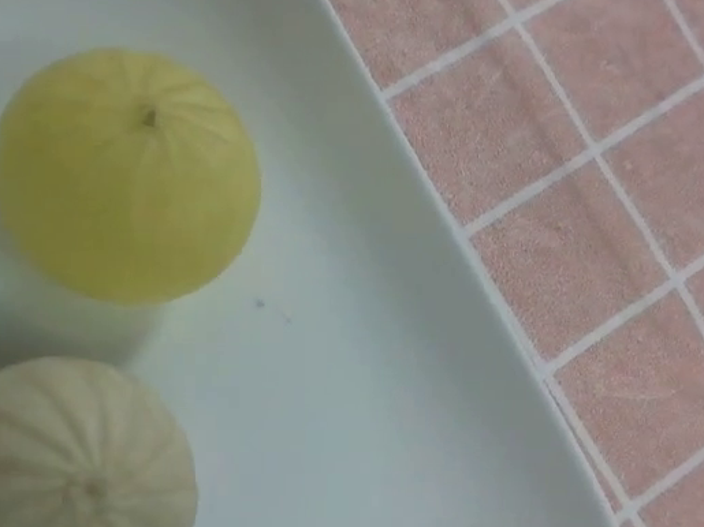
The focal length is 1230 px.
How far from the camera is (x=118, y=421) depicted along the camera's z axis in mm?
217

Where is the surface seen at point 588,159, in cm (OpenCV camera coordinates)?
(6.2, -2.7, 34.8)

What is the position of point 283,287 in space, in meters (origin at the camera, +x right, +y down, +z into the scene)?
(-0.015, 0.005, 0.283)

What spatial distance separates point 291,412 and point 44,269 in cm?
7.0

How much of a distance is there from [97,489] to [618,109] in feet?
0.67

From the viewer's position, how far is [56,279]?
237mm

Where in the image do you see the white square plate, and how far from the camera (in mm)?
(440, 455), 284 mm

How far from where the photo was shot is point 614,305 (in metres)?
0.34

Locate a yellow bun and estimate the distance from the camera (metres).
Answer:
(129, 174), 0.232 metres

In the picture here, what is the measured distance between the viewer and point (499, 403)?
0.981 feet

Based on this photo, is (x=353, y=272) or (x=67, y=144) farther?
(x=353, y=272)

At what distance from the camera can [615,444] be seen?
0.33 m

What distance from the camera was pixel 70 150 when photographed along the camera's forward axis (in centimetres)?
22.9

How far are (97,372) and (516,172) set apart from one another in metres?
0.15

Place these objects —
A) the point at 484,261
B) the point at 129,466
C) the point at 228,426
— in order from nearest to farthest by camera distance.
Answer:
the point at 129,466 < the point at 228,426 < the point at 484,261

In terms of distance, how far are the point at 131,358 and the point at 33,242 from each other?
43mm

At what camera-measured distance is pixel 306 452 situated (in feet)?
0.90

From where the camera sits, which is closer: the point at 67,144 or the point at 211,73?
the point at 67,144

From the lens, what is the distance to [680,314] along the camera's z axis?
13.59 inches
